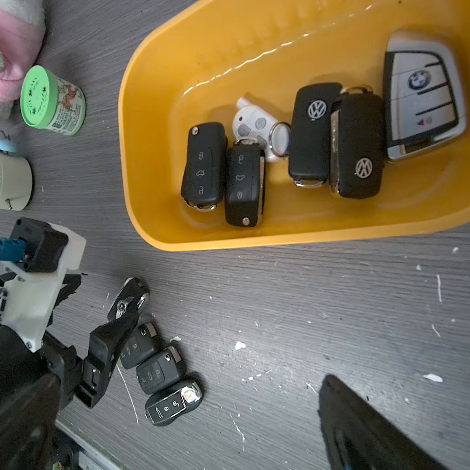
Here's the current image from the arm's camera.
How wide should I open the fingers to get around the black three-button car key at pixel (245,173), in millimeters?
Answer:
32 mm
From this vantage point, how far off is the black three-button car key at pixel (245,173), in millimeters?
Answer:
216 mm
